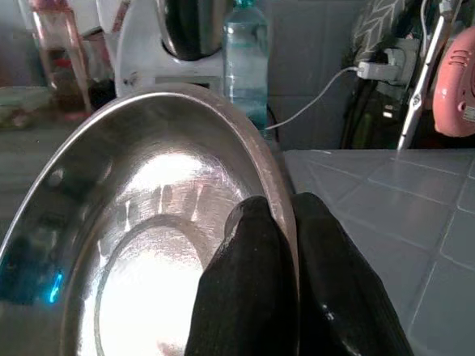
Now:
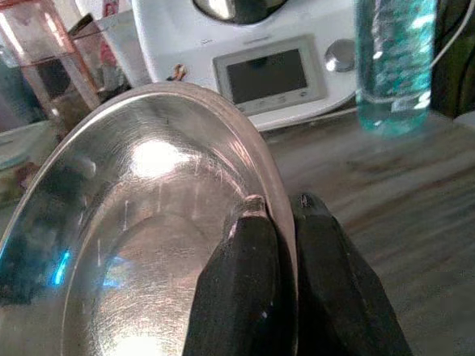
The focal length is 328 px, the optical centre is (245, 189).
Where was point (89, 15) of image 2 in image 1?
[100, 28]
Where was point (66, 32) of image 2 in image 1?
[78, 35]
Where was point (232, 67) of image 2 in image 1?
hidden
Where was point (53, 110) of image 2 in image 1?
[52, 82]
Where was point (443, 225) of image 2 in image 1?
hidden
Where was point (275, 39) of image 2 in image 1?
[198, 74]
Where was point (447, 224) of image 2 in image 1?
hidden
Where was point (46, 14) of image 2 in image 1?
[67, 20]
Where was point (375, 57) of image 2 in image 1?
[232, 97]
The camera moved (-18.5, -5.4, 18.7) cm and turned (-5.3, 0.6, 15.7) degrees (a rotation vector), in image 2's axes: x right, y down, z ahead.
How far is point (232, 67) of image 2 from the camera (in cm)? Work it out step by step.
Same point in image 1: hidden, so can't triangulate
Estimated depth ≈ 37.8 cm
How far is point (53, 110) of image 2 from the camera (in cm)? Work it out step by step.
Same point in image 1: (52, 82)
Lens distortion: small
Corrected for the turn = (52, 82) rotated by (5.3, -0.6, -15.7) degrees = (15, 106)
Shift in x = 15 - 53 = -38 px
Pixels from centre = 15 - 245 = -230 px
Depth = (focal length * move right - pixels from centre * move ahead) / shift = (328 * (-18.5) - (-230) * 18.7) / (-38) = (-6068 - (-4301)) / (-38) = -1767 / (-38) = 46.5 cm
